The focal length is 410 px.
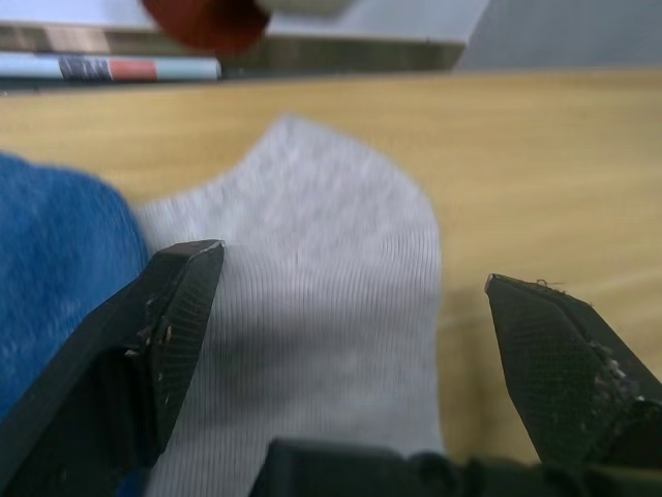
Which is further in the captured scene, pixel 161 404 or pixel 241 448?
pixel 241 448

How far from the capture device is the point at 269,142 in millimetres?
134

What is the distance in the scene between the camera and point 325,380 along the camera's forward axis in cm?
10.3

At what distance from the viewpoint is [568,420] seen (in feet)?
0.233

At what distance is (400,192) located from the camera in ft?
0.437

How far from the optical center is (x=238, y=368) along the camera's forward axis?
0.100 meters

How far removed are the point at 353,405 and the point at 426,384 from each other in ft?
0.067

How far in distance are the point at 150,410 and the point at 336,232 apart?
0.240 ft

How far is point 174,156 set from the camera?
0.128 meters

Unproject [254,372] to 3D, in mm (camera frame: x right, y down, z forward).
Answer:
(-19, 31, 101)

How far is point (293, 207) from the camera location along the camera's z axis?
4.91 inches

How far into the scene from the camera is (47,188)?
0.325ft

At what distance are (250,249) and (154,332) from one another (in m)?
0.054

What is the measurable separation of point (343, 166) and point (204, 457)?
0.093 meters

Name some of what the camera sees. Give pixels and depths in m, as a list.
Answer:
- grey sock (310, 311): 0.111 m

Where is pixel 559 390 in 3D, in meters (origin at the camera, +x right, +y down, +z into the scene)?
(0.042, 0.026, 0.074)

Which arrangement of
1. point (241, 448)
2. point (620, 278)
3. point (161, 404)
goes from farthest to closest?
point (620, 278)
point (241, 448)
point (161, 404)
